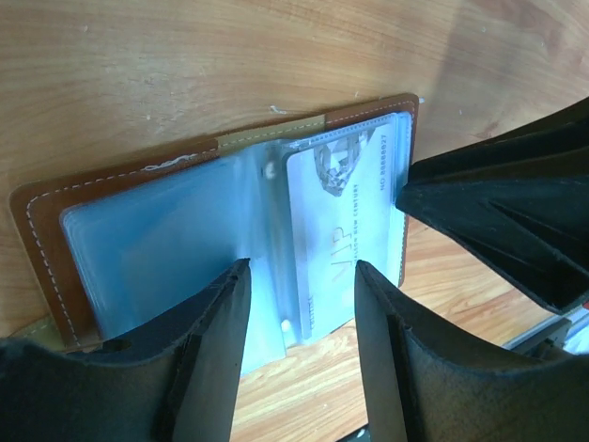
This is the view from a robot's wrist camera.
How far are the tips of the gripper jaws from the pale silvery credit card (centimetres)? 3.9 centimeters
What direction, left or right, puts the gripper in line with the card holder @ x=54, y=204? Left
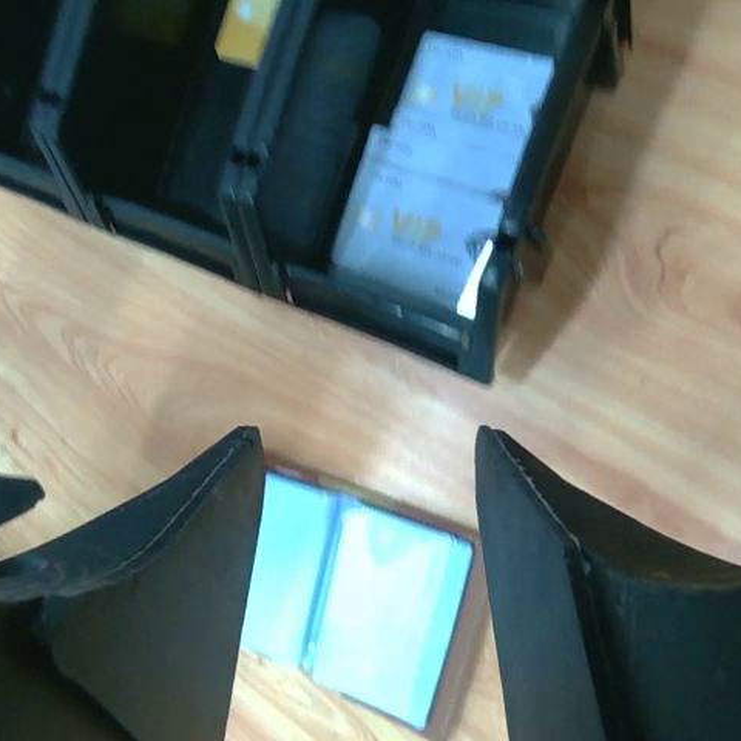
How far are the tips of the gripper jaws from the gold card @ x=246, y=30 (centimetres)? 30.3 centimeters
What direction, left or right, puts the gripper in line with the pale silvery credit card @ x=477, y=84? Right
